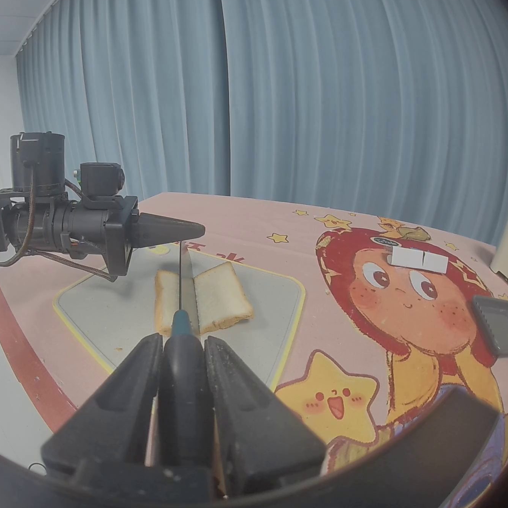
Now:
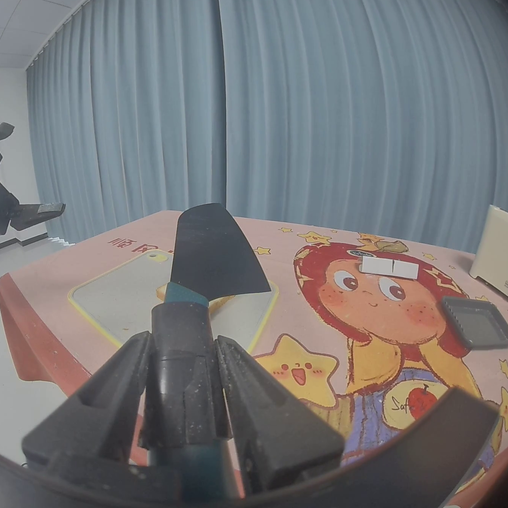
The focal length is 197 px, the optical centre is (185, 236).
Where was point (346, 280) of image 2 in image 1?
[376, 275]
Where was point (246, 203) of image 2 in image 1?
[251, 183]
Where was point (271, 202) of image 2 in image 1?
[279, 183]
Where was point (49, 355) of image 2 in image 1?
[30, 381]
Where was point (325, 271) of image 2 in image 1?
[352, 263]
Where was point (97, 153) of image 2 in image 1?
[93, 135]
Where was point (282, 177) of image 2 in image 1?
[290, 155]
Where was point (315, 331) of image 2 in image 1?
[351, 345]
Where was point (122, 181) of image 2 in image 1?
[120, 164]
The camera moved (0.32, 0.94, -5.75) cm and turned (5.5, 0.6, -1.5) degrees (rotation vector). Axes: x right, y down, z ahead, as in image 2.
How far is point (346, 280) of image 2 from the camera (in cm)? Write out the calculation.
Match in image 1: (376, 275)
Lens distortion: too large to triangulate
Depth by eye ≈ 25.3 cm
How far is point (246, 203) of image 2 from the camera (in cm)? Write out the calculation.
Match in image 1: (251, 183)
Lens distortion: small
Corrected for the turn = (251, 183) rotated by (-5.5, -0.6, 1.5) degrees = (248, 205)
Parallax in x = 248 - 246 = 2 px, too small to triangulate
Depth by eye ≈ 108.1 cm
